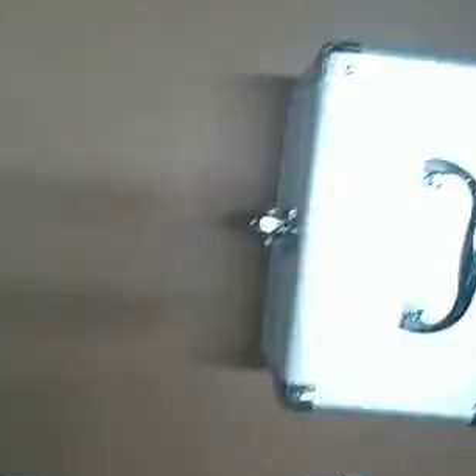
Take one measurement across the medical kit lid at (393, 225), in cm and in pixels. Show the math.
Real span ~ 24.9 cm
Opposite edges: (358, 409), (427, 57)
Span in the image = sqrt((427 - 358)**2 + (409 - 57)**2) = 359 px
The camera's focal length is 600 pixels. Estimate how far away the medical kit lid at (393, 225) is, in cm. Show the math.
Distance from the camera = focal length * real span / span in the image = 600 * 24.9 / 359 = 41.6 cm
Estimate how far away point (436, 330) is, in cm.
42.7
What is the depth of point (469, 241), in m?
0.416
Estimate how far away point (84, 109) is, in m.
0.521
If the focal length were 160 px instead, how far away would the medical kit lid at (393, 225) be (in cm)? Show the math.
Distance from the camera = focal length * real span / span in the image = 160 * 24.9 / 359 = 11.1 cm
